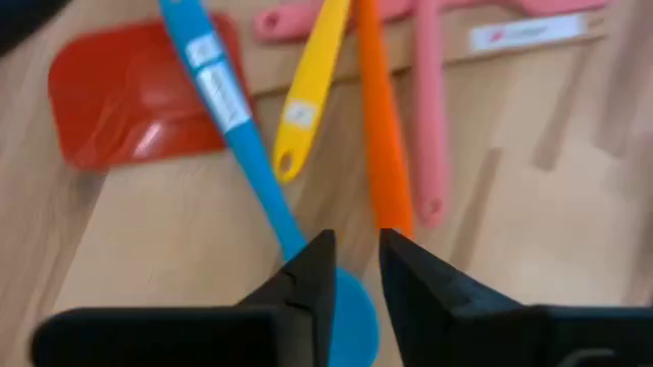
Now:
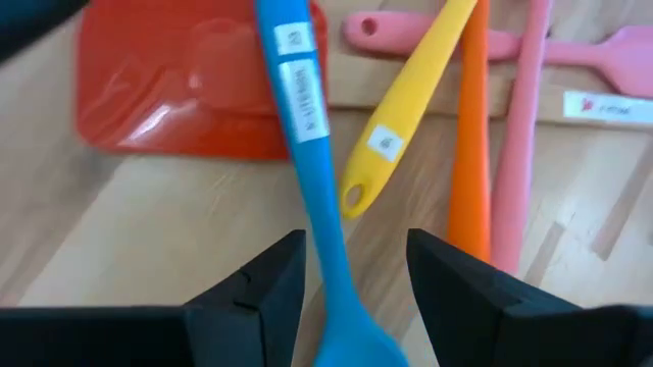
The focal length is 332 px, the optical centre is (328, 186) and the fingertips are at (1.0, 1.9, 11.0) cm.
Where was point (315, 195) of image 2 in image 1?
[253, 170]
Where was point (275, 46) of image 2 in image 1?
[191, 59]
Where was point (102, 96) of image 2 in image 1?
[79, 132]
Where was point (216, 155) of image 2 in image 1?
[175, 155]
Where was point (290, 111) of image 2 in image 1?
[215, 107]
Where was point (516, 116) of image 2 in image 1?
[419, 65]
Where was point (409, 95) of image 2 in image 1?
[311, 71]
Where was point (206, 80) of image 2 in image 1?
[154, 99]
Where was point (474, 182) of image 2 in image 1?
[386, 131]
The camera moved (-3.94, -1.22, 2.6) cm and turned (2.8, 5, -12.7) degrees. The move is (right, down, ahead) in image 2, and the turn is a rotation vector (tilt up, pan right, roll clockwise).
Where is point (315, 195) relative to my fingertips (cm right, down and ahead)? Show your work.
Same point in image 1: (253, 170)
Lens distortion: small
Without the rotation = (253, 170) rotated by (-2.8, -5, 12.7) degrees = (226, 166)
Disparity in x = 226 - 315 = -89 px
Pixels from centre = 226 - 328 = -102 px
Depth = (focal length * move right - pixels from centre * move ahead) / disparity = (332 * (-3.94) - (-102) * 2.6) / (-89) = (-1308.08 - (-265.2)) / (-89) = -1042.88 / (-89) = 11.7 cm
Right of the camera = (x - centre x) * depth / focal length = (315 - 328) * 11.7 / 332 = -0.5 cm
Down from the camera = (y - centre y) * depth / focal length = (195 - 186) * 11.7 / 332 = 0.3 cm
From the fingertips = (right, down, depth) - fingertips = (-0.5, 0.3, 11.7) - (1.0, 1.9, 11.0) = (-1.5, -1.6, 0.7) cm
Is that point where the fingertips would close? maybe
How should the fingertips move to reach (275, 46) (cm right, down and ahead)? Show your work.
Same point in image 1: (191, 59)
Lens distortion: small
Without the rotation = (191, 59) rotated by (-2.8, -5, 12.7) degrees = (190, 42)
Disparity in x = 190 - 275 = -85 px
Pixels from centre = 190 - 328 = -138 px
Depth = (focal length * move right - pixels from centre * move ahead) / disparity = (332 * (-3.94) - (-138) * 2.6) / (-85) = (-1308.08 - (-358.8)) / (-85) = -949.28 / (-85) = 11.2 cm
Right of the camera = (x - centre x) * depth / focal length = (275 - 328) * 11.2 / 332 = -1.8 cm
Down from the camera = (y - centre y) * depth / focal length = (46 - 186) * 11.2 / 332 = -4.7 cm
From the fingertips = (right, down, depth) - fingertips = (-1.8, -4.7, 11.2) - (1.0, 1.9, 11.0) = (-2.8, -6.6, 0.2) cm
Is that point where the fingertips would close? no
